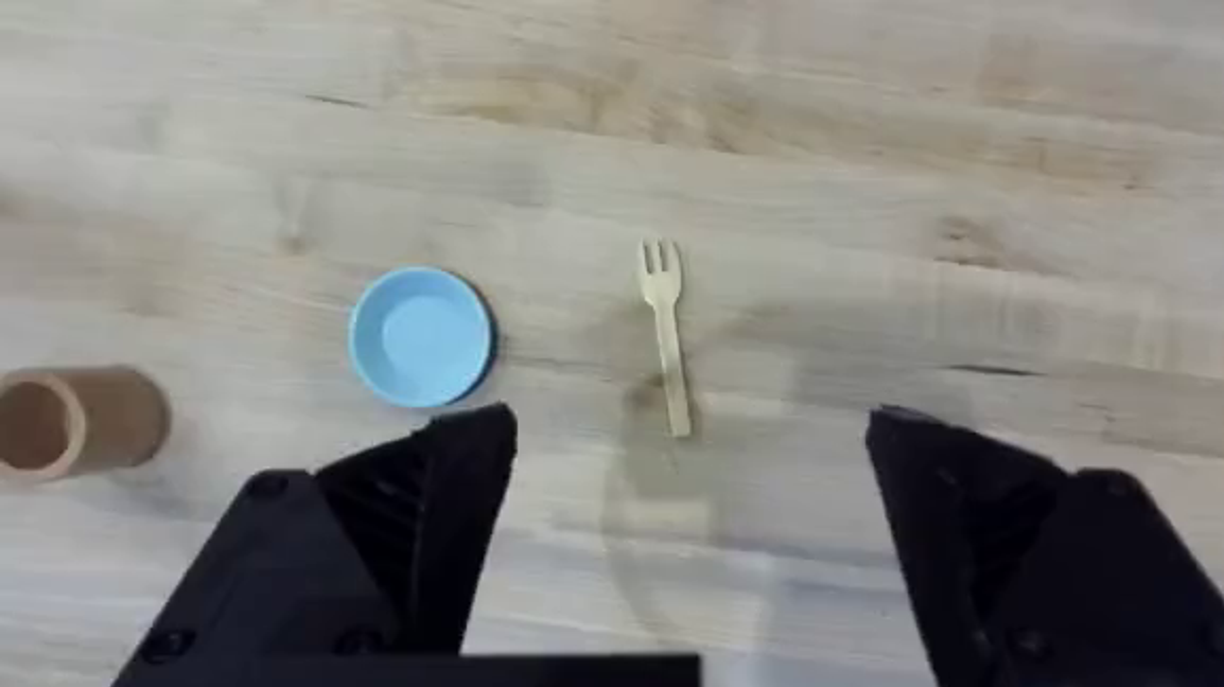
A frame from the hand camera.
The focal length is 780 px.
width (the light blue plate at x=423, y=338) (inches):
3.2
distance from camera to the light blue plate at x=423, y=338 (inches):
17.2
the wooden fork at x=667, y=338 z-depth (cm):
43.8
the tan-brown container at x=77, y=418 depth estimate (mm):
386
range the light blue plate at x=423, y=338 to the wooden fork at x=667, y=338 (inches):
5.4
